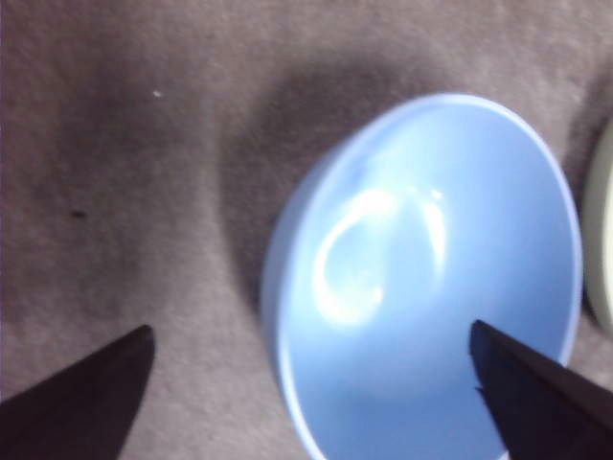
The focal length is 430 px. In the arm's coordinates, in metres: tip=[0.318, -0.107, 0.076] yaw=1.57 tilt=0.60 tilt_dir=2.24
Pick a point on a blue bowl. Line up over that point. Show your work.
Blue bowl: pixel (433, 225)
Going straight down, the gripper lands at: (251, 306)
Error right in the picture ≈ 0.086 m
Error up in the picture ≈ 0.031 m
Picture right, in the arm's axes = (cos(yaw), sin(yaw)) = (cos(1.57), sin(1.57)) = (0.001, 1.000)
Picture up, in the arm's axes = (-sin(yaw), cos(yaw)) = (-1.000, 0.001)
Move = error right × picture right + error up × picture up = 0.086 × (0.001, 1.000) + 0.031 × (-1.000, 0.001) = (-0.031, 0.086) m
Goal = tip + move = (0.318, -0.107) + (-0.031, 0.086) = (0.287, -0.021) m
Length of the move = √((-0.031)² + 0.086²) = 0.091 m
Lined up before moving (within 0.02 m)? 0.091 ≥ 0.02, so no
